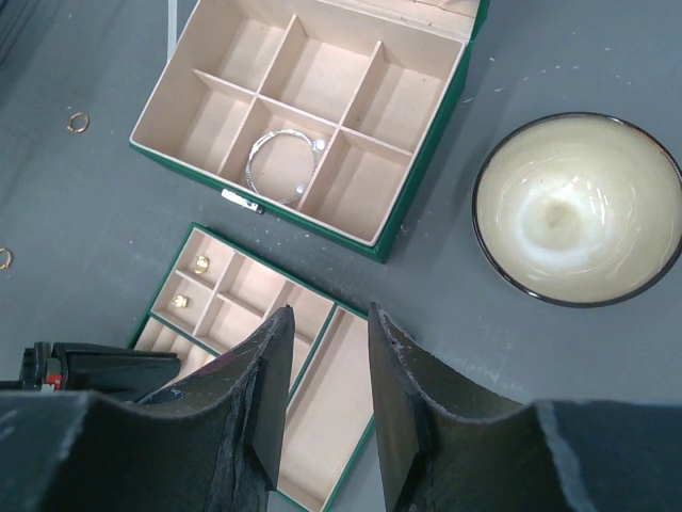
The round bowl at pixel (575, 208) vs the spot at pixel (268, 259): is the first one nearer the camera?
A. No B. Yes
B
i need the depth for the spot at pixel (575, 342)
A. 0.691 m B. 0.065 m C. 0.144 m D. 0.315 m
D
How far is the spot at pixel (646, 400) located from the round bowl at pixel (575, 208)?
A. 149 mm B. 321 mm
A
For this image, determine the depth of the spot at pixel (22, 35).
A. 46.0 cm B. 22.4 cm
A
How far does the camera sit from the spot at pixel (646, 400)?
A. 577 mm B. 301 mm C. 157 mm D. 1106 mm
B
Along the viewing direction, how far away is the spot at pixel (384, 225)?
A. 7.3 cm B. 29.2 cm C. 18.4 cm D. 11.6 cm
B
